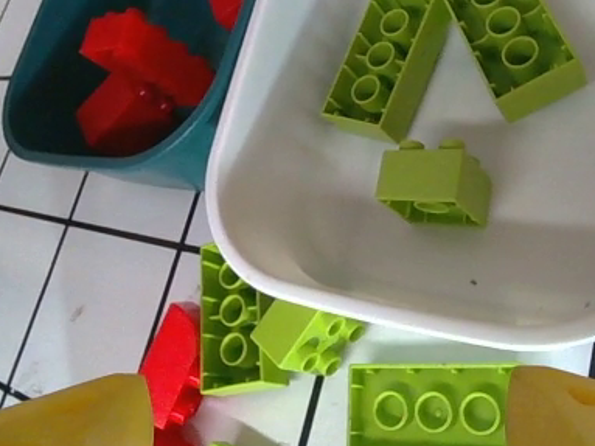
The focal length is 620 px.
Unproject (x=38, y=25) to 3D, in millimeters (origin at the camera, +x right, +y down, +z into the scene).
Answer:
(-145, -110, 336)

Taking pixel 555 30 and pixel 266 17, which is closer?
pixel 555 30

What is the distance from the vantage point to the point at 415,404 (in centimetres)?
21.4

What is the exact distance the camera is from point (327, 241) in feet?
0.854

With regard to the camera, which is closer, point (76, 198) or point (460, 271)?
point (460, 271)

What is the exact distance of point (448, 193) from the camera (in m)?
0.207

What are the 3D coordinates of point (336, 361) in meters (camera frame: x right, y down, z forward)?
(0.015, 0.054, 0.243)

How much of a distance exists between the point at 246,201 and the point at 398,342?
0.259 ft

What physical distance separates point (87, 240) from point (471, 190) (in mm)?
236

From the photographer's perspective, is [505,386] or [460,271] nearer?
[505,386]

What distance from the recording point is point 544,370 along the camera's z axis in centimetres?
8.7

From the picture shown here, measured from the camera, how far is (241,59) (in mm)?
235

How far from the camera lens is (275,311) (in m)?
0.236

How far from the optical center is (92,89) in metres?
0.364

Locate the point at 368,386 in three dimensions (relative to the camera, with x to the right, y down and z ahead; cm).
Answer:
(2.6, 6.0, 23.0)

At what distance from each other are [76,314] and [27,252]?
73mm

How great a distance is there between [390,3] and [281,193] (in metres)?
0.098

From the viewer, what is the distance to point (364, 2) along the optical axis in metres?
0.285

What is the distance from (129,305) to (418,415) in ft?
0.567

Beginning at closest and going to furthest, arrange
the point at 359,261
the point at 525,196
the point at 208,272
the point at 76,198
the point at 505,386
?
the point at 505,386
the point at 525,196
the point at 359,261
the point at 208,272
the point at 76,198

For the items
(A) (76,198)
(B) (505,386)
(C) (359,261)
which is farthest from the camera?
(A) (76,198)

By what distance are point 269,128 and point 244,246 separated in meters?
0.056

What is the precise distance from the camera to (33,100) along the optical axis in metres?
0.337
